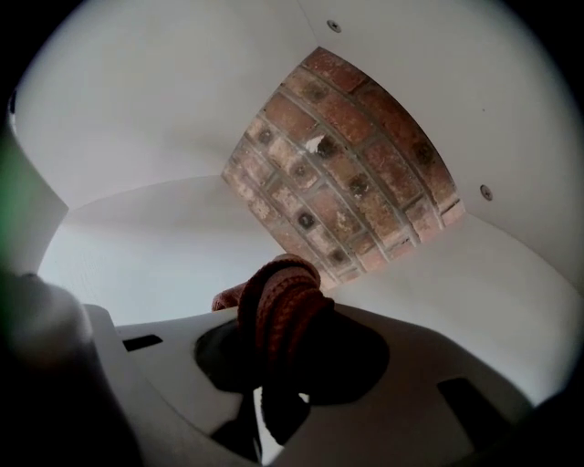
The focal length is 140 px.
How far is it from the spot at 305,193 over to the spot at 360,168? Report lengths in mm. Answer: 106
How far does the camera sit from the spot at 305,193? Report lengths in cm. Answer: 25.0
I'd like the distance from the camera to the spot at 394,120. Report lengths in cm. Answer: 14.5
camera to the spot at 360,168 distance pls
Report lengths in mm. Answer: 197
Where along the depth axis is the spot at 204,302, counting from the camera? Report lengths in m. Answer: 0.109
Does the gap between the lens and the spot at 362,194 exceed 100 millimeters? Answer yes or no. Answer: Yes
